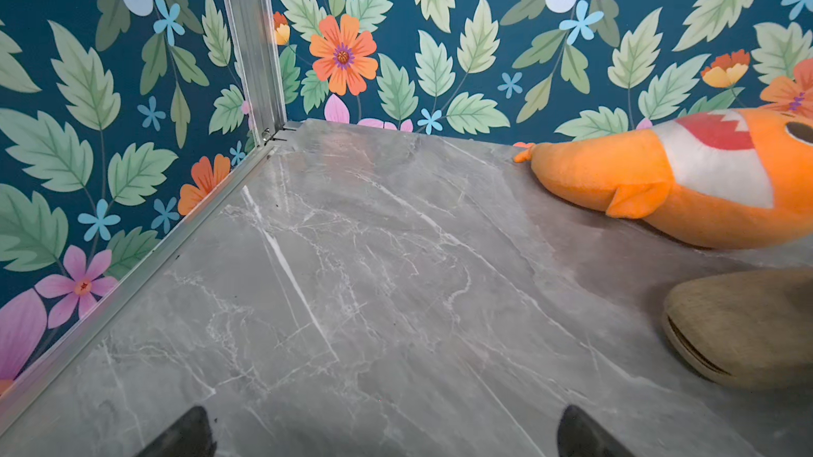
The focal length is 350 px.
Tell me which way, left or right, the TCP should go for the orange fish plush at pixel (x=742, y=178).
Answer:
Right
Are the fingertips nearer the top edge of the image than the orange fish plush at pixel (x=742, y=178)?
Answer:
No
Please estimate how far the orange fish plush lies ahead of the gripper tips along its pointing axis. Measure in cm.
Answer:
Approx. 16.2 cm
